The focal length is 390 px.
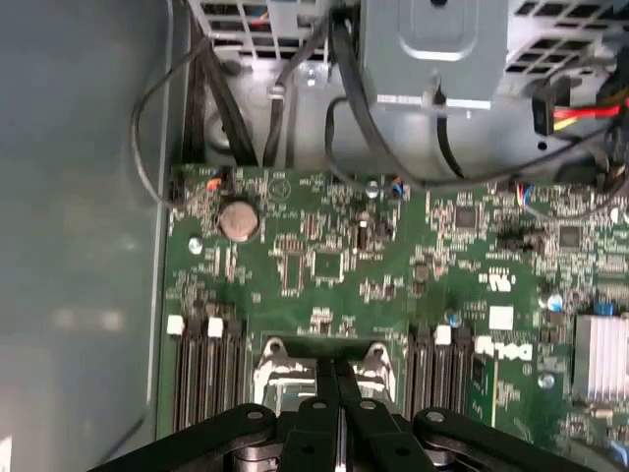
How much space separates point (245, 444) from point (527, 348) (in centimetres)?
17.8

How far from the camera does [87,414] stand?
0.494ft

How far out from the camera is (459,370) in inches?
8.29

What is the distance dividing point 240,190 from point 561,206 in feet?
0.587

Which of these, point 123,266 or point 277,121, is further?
point 277,121

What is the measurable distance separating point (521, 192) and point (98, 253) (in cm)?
19.7

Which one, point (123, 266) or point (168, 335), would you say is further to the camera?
point (168, 335)

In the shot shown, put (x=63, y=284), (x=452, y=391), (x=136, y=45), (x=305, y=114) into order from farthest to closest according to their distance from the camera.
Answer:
(x=305, y=114), (x=452, y=391), (x=136, y=45), (x=63, y=284)

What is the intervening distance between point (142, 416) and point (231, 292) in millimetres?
78

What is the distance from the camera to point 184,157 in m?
0.227

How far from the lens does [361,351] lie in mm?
214

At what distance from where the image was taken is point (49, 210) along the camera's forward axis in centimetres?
12.3

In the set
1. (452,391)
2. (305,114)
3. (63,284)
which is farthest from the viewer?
(305,114)

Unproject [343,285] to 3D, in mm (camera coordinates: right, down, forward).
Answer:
(17, 23, 214)

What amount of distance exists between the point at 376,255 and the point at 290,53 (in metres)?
0.120

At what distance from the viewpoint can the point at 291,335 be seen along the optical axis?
214mm

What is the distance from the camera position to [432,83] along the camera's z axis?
0.133 m

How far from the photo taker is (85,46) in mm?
137

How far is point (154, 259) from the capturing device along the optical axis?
0.207 meters

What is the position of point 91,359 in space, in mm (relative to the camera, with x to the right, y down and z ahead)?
(-86, 45, 151)

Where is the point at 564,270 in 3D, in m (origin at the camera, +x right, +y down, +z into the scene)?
(0.140, 0.015, 0.215)

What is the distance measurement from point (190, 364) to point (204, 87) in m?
0.159

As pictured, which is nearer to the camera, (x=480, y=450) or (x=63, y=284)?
(x=480, y=450)
